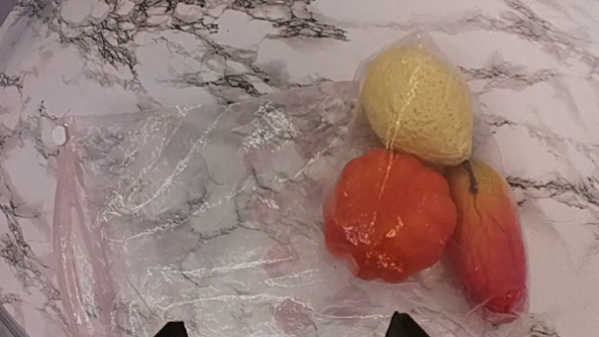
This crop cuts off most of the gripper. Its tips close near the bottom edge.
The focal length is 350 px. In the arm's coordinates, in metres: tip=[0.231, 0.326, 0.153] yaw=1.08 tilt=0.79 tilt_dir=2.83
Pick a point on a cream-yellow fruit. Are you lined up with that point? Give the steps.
Cream-yellow fruit: at (414, 98)
Where the gripper would land, going straight down: (321, 298)
Error right in the picture ≈ 0.063 m
Error up in the picture ≈ 0.112 m
Picture right, in the arm's axes = (cos(yaw), sin(yaw)) = (cos(1.08), sin(1.08)) = (0.471, 0.882)
Picture up, in the arm's axes = (-sin(yaw), cos(yaw)) = (-0.882, 0.471)
Move = error right · picture right + error up · picture up = 0.063 · (0.471, 0.882) + 0.112 · (-0.882, 0.471) = (-0.069, 0.108) m
Target = tip + move = (0.231, 0.326) + (-0.069, 0.108) = (0.162, 0.434) m
Distance to move = √((-0.069)² + 0.108²) = 0.128 m
Lined up (within 0.02 m)? 0.128 ≥ 0.02, so no
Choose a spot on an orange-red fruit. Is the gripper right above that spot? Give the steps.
Orange-red fruit: at (390, 210)
Where the gripper would land, going straight down: (321, 298)
Error right in the picture ≈ 0.042 m
Error up in the picture ≈ 0.050 m
Picture right, in the arm's axes = (cos(yaw), sin(yaw)) = (cos(1.08), sin(1.08)) = (0.471, 0.882)
Picture up, in the arm's axes = (-sin(yaw), cos(yaw)) = (-0.882, 0.471)
Move = error right · picture right + error up · picture up = 0.042 · (0.471, 0.882) + 0.050 · (-0.882, 0.471) = (-0.024, 0.061) m
Target = tip + move = (0.231, 0.326) + (-0.024, 0.061) = (0.207, 0.387) m
Distance to move = √((-0.024)² + 0.061²) = 0.066 m
Lined up (within 0.02 m)? 0.066 ≥ 0.02, so no
